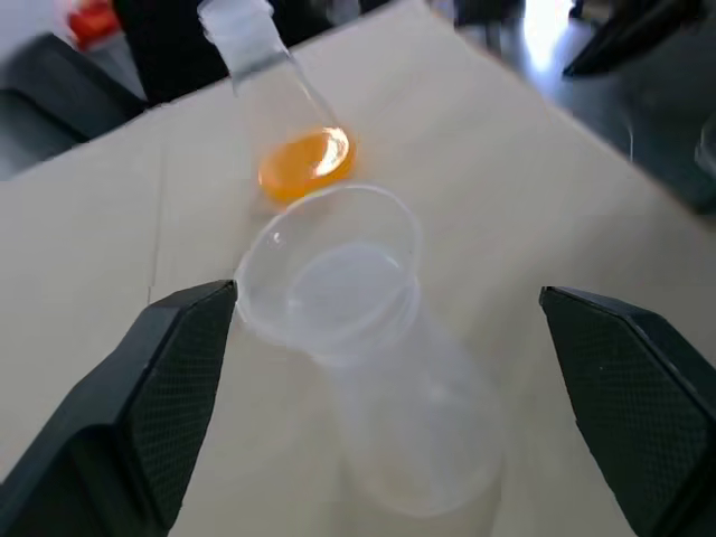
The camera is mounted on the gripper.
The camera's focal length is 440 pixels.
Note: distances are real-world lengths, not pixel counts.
> How far are point [128, 351] and point [179, 276] from each other?
13.5 in
> Give an estimate of the distance between point [137, 345] and point [627, 510].
3.3 in
> Measure the straight-line distance from point [601, 424] to point [129, 499].
3.0 in
> From where this photo was taken, how far away is point [137, 345]?
2.7 in
> How far is point [179, 276] from me, looking through this camera?
15.2 in
> Give me the depth of point [599, 328].
3.1 in
> What's the camera's distance to point [128, 351]?
2.6 in
